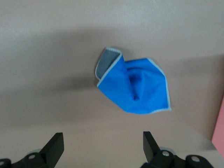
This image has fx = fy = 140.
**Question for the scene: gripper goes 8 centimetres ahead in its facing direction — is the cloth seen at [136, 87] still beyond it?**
yes

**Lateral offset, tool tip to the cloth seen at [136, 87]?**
That's 67 millimetres to the right.

